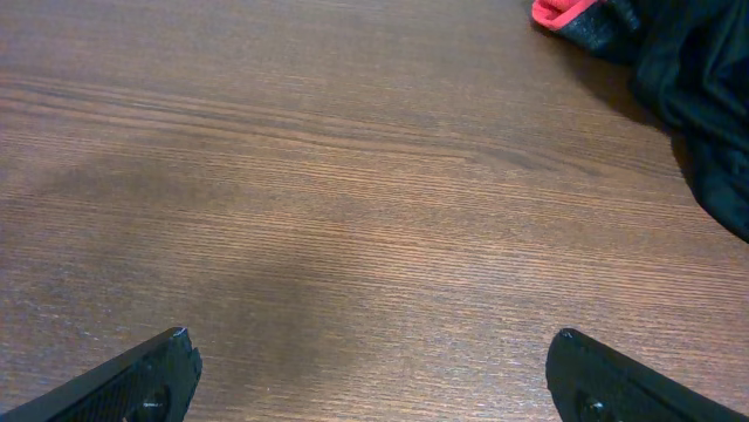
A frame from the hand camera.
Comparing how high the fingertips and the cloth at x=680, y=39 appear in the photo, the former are lower.
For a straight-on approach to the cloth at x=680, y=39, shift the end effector 9 inches to the right and 3 inches up.
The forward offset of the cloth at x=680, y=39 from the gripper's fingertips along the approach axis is 9 inches.
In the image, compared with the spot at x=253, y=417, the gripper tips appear higher.
